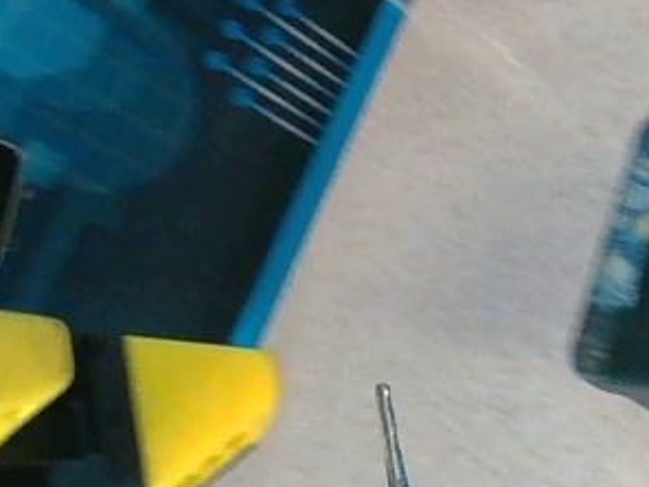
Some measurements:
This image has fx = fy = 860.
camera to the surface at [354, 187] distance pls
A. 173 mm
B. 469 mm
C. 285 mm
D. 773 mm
D

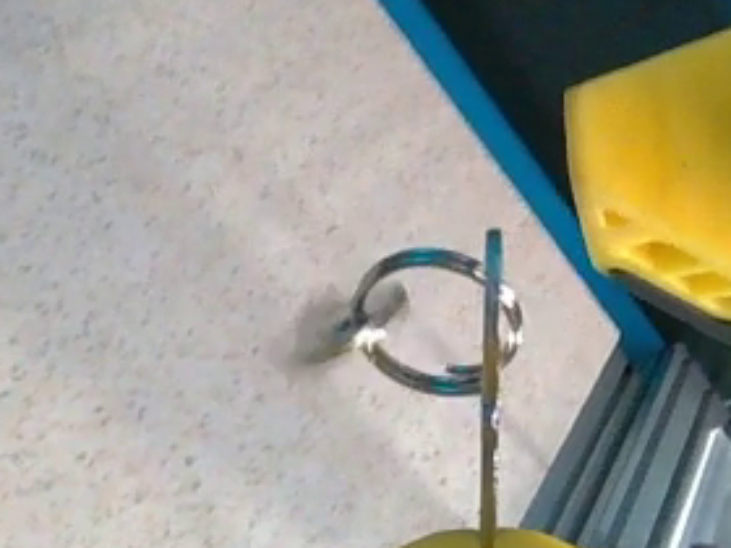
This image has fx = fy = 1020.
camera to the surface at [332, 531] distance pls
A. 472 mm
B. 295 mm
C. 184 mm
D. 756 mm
A

